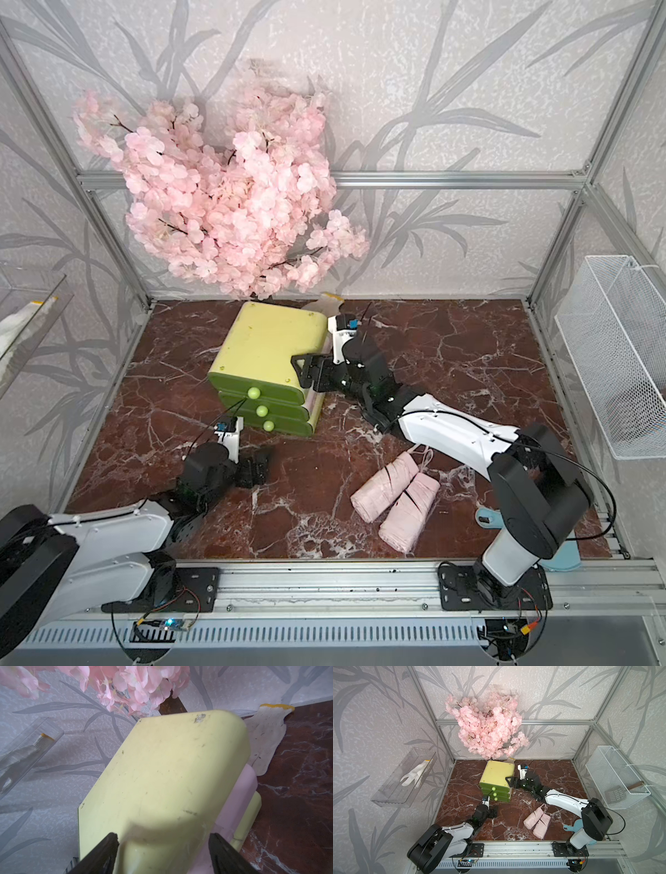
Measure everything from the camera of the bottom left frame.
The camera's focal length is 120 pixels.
Query: Given the gripper's current pointing direction, how far ahead of the fingertips is the white glove at <266, 738> (m)?
Result: 0.234 m
Query: Can you confirm the white glove at <266, 738> lies to the right of the end effector? Return a boolean.
Result: True
Query: how far up or down should you move the gripper, in its own frame, to line up on the white glove at <266, 738> (m)?
Result: Up by 0.026 m
